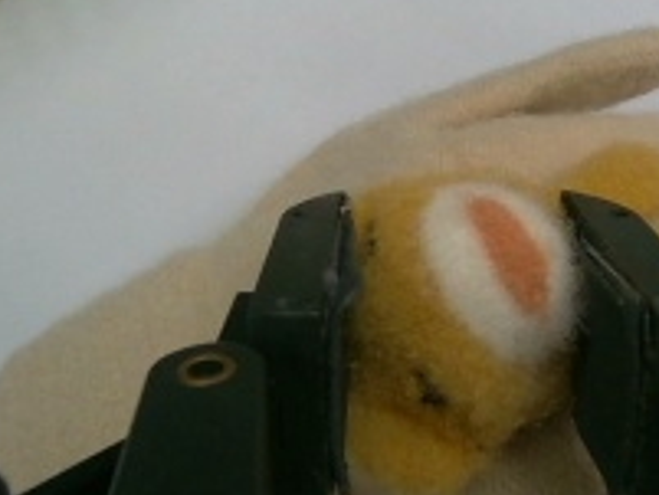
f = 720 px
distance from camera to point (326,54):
8.9in.
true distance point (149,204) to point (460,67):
4.0in.
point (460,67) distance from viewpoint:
8.6in.
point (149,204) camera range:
8.0in.
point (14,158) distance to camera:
8.4in.
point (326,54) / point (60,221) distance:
3.7in.
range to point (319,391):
3.0in.
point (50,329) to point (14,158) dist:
2.3in.
